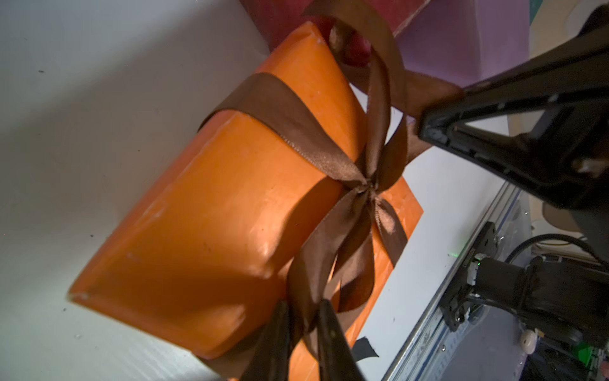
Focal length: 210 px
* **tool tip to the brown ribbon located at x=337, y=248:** 3.0 cm.
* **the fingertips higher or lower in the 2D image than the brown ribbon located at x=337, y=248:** Lower.
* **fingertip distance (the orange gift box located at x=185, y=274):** 5.2 cm.
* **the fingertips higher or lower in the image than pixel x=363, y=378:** Higher.
